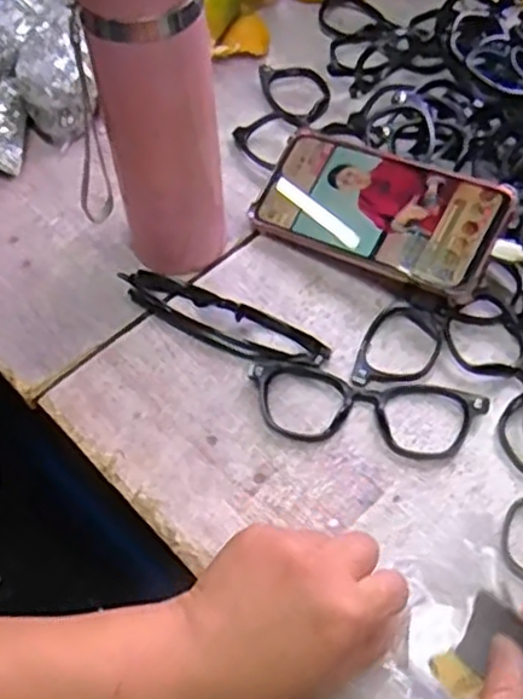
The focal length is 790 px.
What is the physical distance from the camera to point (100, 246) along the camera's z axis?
55.8 centimetres

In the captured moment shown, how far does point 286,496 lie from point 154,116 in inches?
8.76

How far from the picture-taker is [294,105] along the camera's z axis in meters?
0.64

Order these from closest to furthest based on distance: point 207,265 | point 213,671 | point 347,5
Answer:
1. point 213,671
2. point 207,265
3. point 347,5

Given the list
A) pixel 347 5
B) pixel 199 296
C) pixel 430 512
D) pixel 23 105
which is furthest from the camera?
pixel 347 5

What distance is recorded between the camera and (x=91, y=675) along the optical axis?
0.33 meters

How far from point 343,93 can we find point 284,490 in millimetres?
346

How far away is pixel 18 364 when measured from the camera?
49.8 centimetres

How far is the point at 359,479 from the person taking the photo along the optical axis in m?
0.46

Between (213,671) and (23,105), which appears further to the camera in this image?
(23,105)

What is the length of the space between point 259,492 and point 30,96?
13.24 inches

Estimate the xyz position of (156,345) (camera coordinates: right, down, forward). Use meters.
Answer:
(-0.068, -0.003, 0.510)

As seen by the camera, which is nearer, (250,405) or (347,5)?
(250,405)

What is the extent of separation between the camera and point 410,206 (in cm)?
51.4

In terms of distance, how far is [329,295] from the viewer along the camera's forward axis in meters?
0.53

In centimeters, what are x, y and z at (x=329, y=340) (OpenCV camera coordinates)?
(4.3, -0.6, 50.7)

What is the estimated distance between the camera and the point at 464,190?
0.51 m

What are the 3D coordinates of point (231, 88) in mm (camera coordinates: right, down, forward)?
(-25, -213, 655)

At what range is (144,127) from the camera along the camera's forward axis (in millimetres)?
432

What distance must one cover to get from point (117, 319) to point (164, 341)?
3.5 centimetres

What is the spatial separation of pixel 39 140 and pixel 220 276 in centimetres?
19.2

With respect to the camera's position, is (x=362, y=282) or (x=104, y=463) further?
(x=362, y=282)

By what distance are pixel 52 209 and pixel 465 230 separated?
0.967 ft
